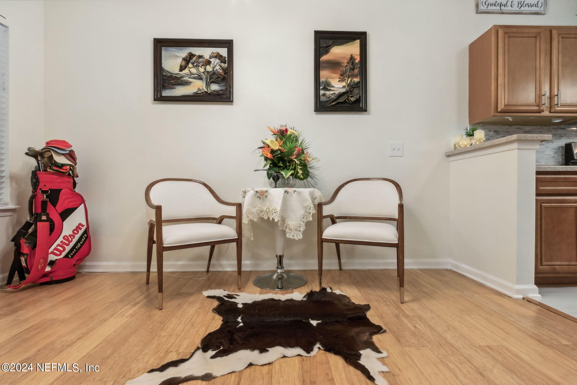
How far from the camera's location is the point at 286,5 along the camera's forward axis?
2.57 meters

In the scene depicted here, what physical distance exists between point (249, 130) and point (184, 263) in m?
1.42

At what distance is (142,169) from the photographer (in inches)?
101

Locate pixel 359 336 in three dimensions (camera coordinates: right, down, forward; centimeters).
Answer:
(36, 72, 133)

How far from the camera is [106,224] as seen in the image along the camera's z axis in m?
2.54

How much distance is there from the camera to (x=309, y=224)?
259 centimetres

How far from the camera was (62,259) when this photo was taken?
212 centimetres

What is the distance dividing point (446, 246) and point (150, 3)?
3.72m

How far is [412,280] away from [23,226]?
311 centimetres

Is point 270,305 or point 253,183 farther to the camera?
point 253,183

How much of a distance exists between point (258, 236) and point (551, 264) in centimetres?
237

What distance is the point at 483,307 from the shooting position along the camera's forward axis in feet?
5.59

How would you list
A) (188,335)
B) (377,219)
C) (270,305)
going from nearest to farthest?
(188,335) → (270,305) → (377,219)

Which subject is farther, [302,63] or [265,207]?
[302,63]

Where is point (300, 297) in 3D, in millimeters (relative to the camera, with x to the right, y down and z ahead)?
(85, 728, 1837)

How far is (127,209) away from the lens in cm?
255

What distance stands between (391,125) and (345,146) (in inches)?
19.9

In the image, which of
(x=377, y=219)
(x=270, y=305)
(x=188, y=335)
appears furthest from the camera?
(x=377, y=219)

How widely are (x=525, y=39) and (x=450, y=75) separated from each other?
0.59m

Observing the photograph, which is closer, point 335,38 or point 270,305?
point 270,305

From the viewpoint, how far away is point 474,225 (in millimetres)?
2285

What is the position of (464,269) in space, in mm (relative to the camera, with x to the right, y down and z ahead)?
(1581, 692, 2393)

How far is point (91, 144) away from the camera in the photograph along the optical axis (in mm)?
2537
